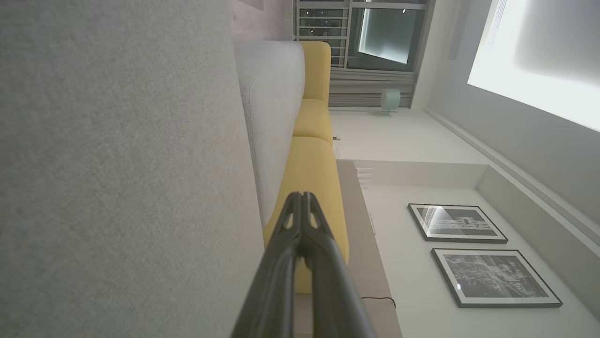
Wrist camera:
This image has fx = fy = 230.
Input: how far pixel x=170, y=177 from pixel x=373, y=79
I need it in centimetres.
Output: About 402.3 centimetres apart.
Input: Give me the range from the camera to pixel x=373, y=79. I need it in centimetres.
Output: Roughly 365.1 centimetres from the viewpoint.
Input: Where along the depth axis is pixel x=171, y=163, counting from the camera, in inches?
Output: Roughly 7.7 inches from the viewpoint.
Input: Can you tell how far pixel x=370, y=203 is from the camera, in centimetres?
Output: 203.5 centimetres, roughly.
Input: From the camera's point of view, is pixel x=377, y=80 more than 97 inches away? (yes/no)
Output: yes
